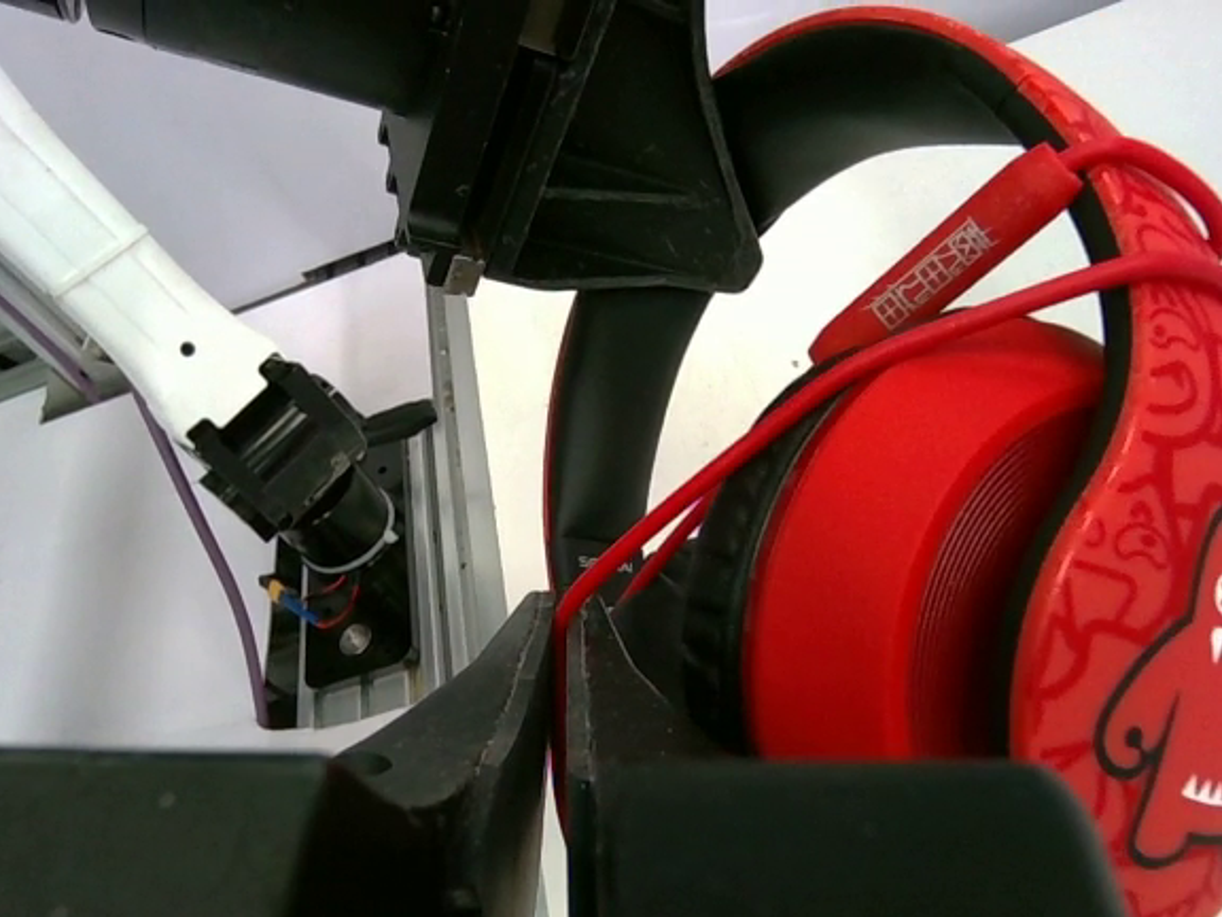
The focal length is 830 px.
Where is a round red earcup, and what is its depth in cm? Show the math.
Pixel: (911, 508)
Edge pixels: (775, 503), (1017, 569)
Size in the image = √((1017 − 775)² + (569 − 503)²) = 251 px
Real size ≈ 3.2 cm
Distance = focal length × real size / size in the image = 830 × 3.2 / 251 = 10.6 cm
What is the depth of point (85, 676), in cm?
54.8
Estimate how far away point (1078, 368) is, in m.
0.111
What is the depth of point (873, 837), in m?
0.032
